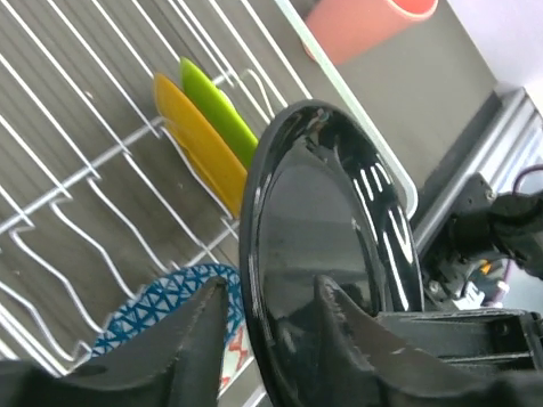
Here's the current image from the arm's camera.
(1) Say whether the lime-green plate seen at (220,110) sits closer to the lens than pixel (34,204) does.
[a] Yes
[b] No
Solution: a
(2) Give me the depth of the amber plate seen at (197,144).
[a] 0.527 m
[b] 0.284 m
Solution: b
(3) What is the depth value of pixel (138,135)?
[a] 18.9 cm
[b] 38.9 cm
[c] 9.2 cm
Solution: b
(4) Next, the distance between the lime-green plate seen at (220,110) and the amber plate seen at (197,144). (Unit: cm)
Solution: 2.6 cm
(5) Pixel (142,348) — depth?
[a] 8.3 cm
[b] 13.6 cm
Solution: a
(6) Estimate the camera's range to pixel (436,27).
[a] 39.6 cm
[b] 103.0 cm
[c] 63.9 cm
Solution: c
